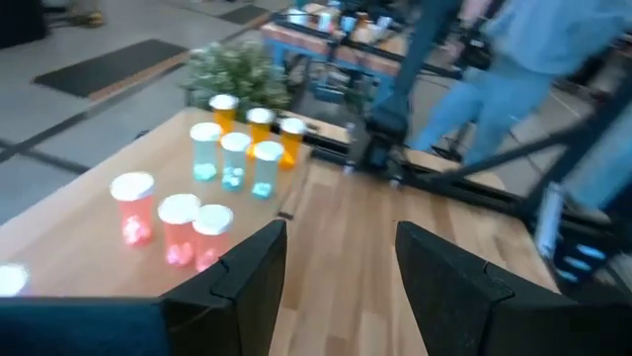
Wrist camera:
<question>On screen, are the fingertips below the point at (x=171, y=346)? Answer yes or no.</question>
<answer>No</answer>
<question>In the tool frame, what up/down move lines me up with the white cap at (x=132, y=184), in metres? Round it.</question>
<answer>0.03 down</answer>
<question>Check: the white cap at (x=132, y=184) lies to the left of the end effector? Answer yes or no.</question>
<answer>Yes</answer>
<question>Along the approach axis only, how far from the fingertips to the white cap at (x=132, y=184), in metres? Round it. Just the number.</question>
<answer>0.14</answer>
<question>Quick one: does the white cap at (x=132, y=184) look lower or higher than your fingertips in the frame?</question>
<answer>Higher</answer>
